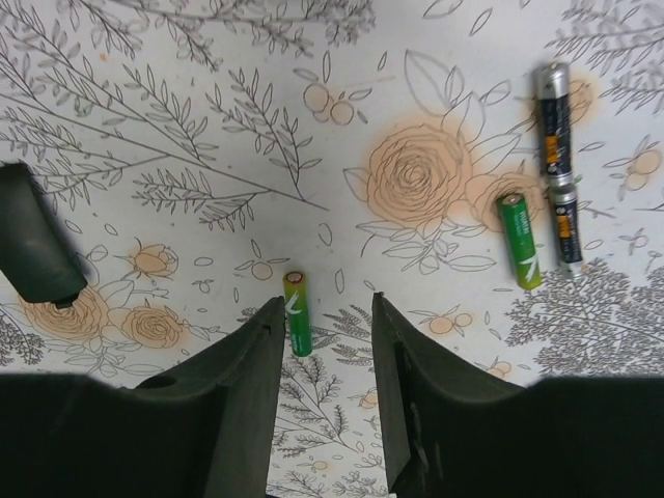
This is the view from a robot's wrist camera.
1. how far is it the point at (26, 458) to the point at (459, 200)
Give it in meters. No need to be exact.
0.16 m
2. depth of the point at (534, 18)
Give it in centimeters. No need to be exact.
13 cm
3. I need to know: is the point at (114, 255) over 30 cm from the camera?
no
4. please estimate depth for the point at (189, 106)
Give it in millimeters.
144 mm
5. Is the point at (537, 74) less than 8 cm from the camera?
no
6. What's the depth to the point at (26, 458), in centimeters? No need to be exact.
3 cm
